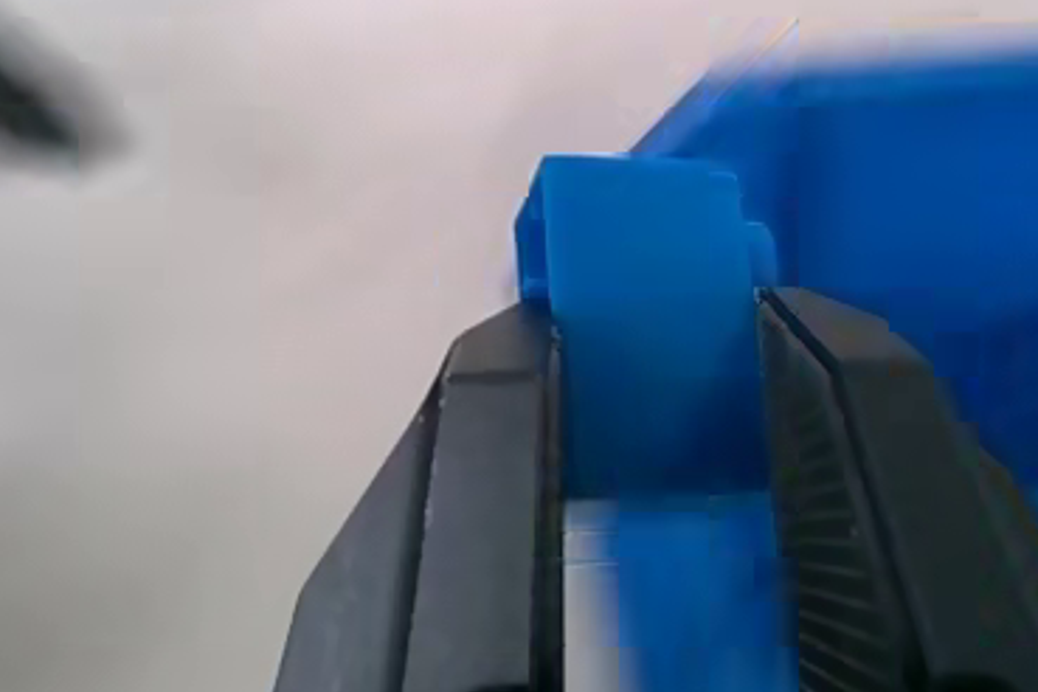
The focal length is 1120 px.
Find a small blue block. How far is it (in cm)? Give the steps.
Pixel: (645, 310)
Edges: (644, 158), (644, 493)
Apparent size = 493 - 158 = 335 px
Actual size ≈ 3.0 cm
Distance = focal length * actual size / apparent size = 1120 * 3.0 / 335 = 10.0 cm
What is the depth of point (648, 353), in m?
0.096
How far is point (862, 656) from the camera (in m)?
0.064
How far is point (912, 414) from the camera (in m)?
0.073
